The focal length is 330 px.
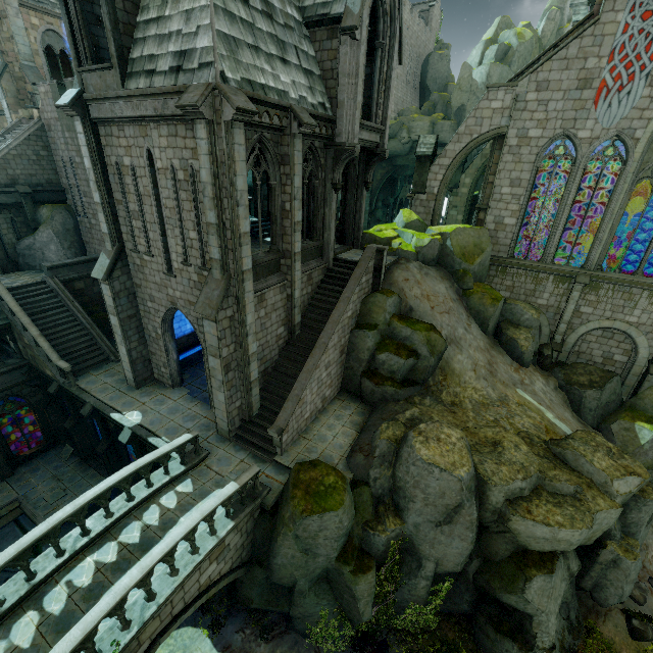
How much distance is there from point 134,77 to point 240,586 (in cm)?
1855

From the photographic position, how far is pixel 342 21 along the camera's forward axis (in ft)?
41.3

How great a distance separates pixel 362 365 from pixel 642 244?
1865 inches

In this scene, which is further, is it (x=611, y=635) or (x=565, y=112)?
(x=565, y=112)

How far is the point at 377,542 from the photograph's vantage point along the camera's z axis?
462 inches

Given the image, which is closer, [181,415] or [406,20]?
[181,415]

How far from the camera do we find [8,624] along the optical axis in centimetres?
804

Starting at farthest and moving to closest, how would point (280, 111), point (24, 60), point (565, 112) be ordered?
1. point (24, 60)
2. point (565, 112)
3. point (280, 111)

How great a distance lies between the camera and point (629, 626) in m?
12.5

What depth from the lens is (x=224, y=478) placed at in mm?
12508

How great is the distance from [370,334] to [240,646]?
13731 millimetres

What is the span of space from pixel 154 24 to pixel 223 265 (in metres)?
7.81

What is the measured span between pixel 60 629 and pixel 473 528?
12014mm

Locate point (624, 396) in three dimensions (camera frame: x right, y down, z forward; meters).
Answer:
(18.34, 4.29, 20.06)

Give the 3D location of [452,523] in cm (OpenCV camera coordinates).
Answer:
(436, 684, 1130)

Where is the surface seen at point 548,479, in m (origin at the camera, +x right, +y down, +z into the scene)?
(8.08, 5.55, 11.88)

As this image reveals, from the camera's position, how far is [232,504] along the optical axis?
11062 millimetres

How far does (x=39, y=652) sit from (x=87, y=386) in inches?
472

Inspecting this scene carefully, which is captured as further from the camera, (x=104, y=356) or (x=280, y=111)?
(x=104, y=356)

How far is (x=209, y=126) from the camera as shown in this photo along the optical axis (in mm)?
9523

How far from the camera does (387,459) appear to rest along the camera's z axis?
41.5 feet

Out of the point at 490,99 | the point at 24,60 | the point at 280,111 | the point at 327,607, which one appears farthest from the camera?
the point at 24,60

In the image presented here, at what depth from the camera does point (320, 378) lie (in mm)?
14852
